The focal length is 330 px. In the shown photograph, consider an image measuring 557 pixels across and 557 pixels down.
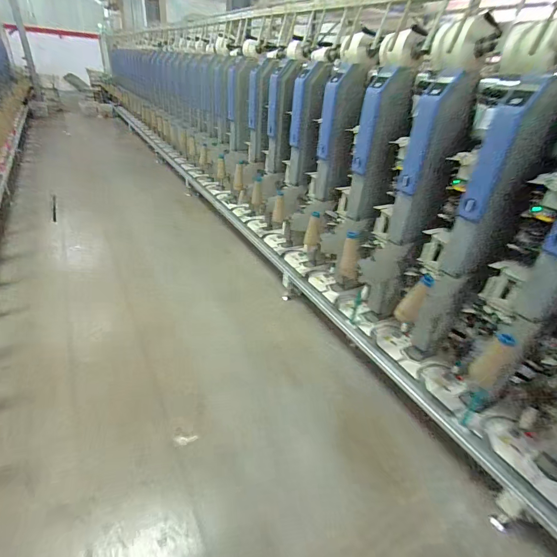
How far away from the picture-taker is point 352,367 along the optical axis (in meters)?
1.847

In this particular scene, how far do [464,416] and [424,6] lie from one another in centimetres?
167.7

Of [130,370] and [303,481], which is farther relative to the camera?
[130,370]

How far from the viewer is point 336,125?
5.717 feet

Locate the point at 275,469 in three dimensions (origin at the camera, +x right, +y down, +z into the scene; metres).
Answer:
(-0.011, 0.794, 1.376)

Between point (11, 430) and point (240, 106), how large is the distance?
2420mm

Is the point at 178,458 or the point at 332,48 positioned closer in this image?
the point at 178,458

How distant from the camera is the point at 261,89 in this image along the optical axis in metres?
2.280

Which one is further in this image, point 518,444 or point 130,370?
point 130,370

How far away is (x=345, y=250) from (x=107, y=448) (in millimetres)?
1304

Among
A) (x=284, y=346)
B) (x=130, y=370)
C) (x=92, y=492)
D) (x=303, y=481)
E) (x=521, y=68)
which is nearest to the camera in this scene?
(x=521, y=68)

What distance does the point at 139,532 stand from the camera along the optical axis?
115.5 centimetres

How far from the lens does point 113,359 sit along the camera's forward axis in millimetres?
1762

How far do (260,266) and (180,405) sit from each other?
124.1 centimetres

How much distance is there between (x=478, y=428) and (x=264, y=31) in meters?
2.687

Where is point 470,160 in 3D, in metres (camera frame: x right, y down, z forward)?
(0.698, -0.428, 1.202)

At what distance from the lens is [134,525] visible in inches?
46.11

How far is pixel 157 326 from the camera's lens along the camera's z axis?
1.937m

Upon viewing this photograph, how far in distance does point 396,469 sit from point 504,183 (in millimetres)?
1204

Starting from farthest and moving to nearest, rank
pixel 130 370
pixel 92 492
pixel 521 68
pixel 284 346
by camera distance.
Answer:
1. pixel 284 346
2. pixel 130 370
3. pixel 92 492
4. pixel 521 68

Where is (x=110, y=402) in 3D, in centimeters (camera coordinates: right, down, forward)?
(-77.7, 57.4, 153.0)

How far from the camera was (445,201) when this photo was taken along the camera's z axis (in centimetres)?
134.7

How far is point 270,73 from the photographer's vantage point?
2159 millimetres
